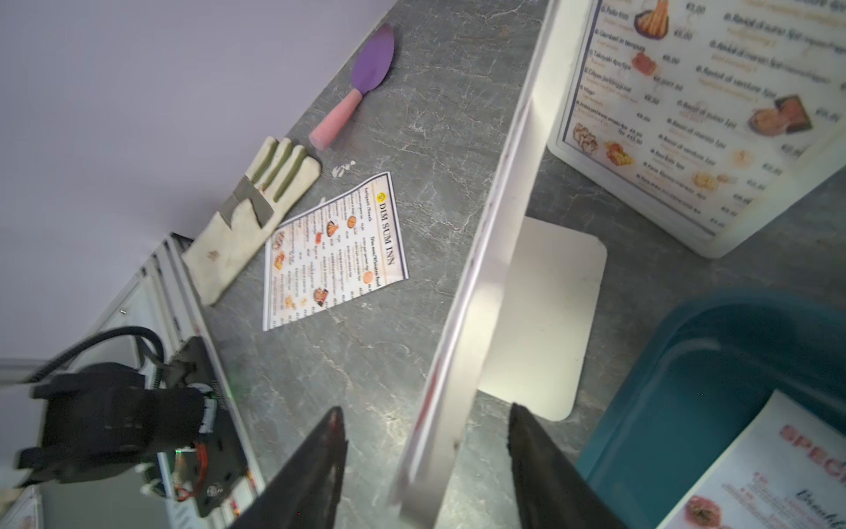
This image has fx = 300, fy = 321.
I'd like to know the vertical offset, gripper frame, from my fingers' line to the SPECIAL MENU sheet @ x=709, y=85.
up 9.5 centimeters
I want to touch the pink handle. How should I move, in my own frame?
left 14.0 centimeters, up 4.9 centimeters, forward 36.5 centimeters
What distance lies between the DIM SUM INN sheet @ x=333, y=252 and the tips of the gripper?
~30.6 centimeters
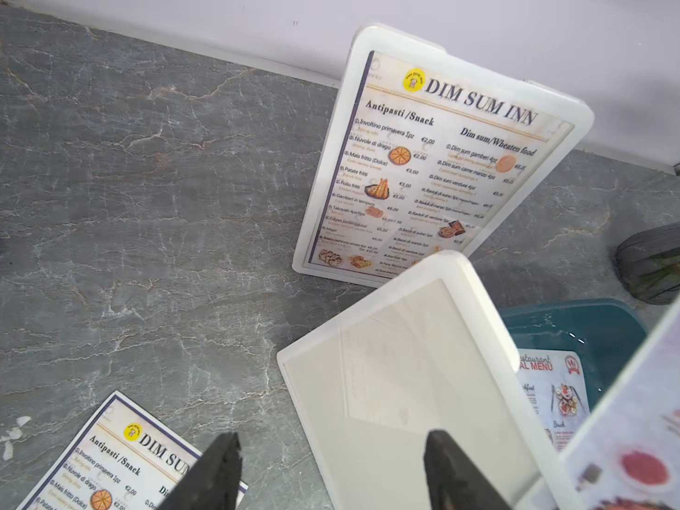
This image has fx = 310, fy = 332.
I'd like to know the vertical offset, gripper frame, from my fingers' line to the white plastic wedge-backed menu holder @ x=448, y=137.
up 6.9 centimeters
